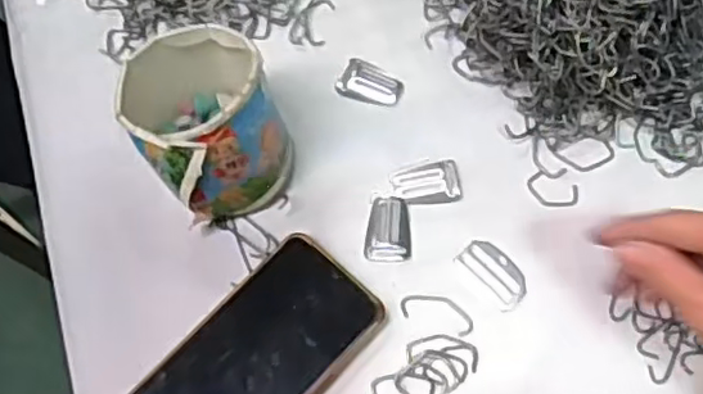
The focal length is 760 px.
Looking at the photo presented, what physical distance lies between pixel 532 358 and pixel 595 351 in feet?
0.124

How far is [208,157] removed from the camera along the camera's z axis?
1.465 feet

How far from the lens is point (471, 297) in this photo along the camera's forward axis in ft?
1.486

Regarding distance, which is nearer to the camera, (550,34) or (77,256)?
(550,34)

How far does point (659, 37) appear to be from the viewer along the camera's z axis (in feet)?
1.469

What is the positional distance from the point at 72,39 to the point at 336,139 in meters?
0.195

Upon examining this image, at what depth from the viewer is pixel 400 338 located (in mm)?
450

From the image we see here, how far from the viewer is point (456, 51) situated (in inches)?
20.09

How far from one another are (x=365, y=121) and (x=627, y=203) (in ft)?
0.582

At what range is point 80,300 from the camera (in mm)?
501

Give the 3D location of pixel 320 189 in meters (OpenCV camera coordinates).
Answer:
(-0.017, -0.005, 0.490)

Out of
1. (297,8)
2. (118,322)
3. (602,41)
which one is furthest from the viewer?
(297,8)

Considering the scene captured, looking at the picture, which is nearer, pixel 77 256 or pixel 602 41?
pixel 602 41

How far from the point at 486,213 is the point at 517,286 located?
0.051m

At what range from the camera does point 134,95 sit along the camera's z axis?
18.35 inches

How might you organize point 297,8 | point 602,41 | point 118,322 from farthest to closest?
1. point 297,8
2. point 118,322
3. point 602,41

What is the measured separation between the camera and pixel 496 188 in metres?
0.473

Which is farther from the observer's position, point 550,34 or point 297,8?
point 297,8

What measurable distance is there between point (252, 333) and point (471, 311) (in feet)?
0.420

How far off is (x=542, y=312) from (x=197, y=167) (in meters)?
0.216

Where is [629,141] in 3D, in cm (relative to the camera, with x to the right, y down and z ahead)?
(17.9, -3.6, 46.7)

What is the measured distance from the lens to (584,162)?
1.543ft

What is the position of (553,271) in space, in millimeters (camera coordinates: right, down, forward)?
(124, 46, 450)
